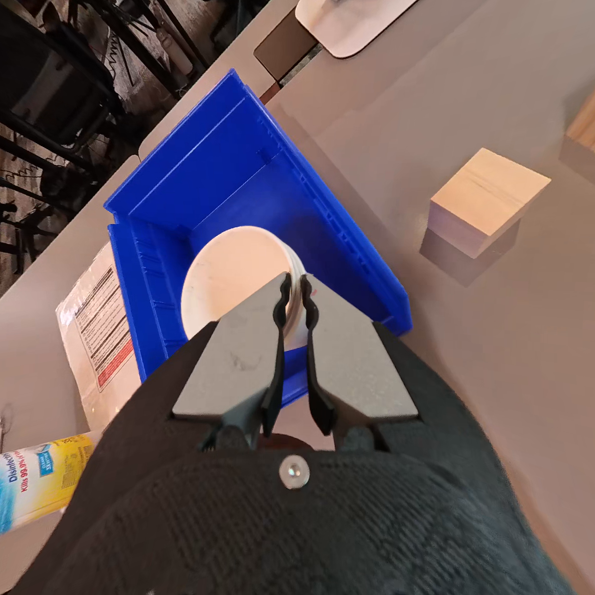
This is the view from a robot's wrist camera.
The spot at (340, 404) and the spot at (372, 174): which is further from the camera?
spot at (372, 174)
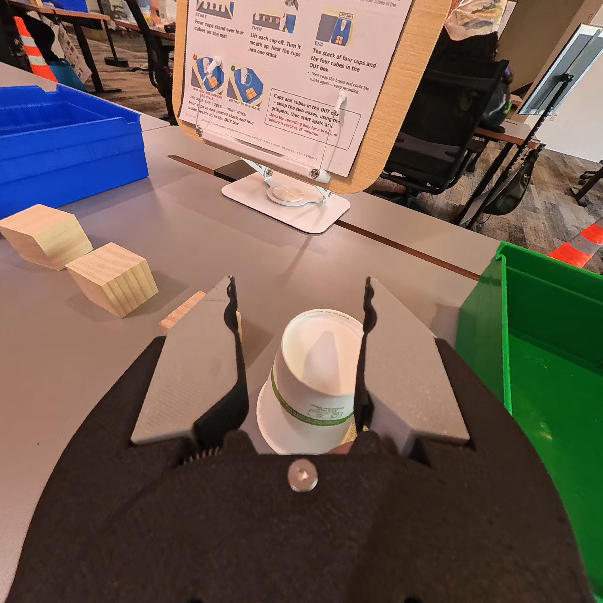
The spot at (493, 133) and the spot at (40, 435): which is further from the camera?
spot at (493, 133)
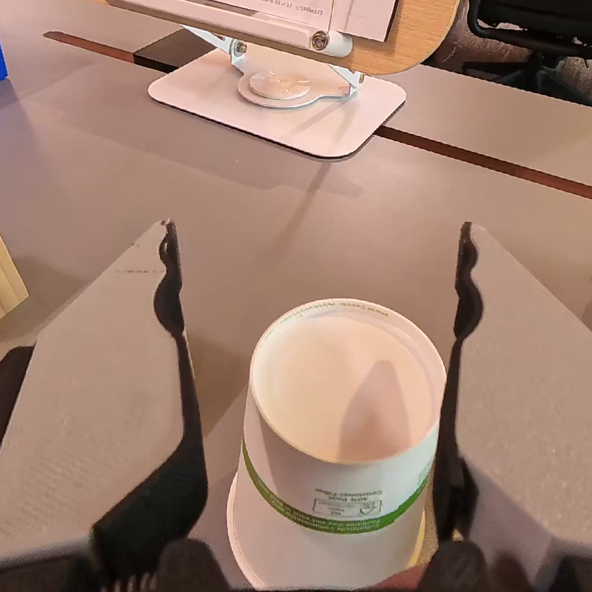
The spot at (483, 402) and the spot at (254, 416): which is further from the camera?
spot at (254, 416)
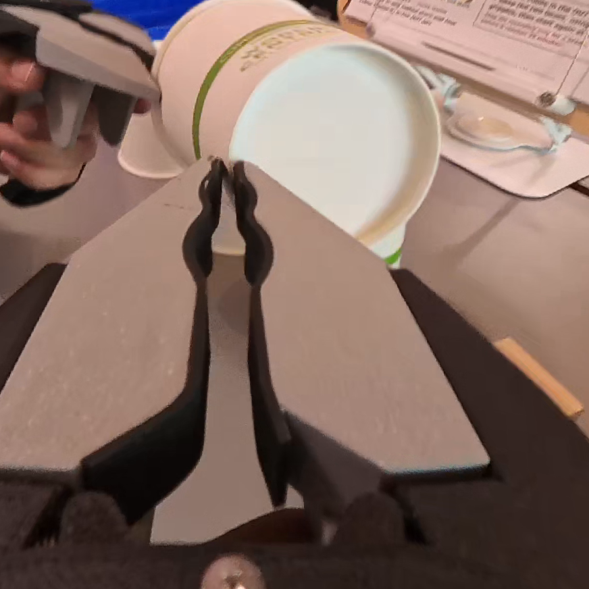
The spot at (287, 539) and the spot at (188, 458): which is further from the camera?
spot at (287, 539)
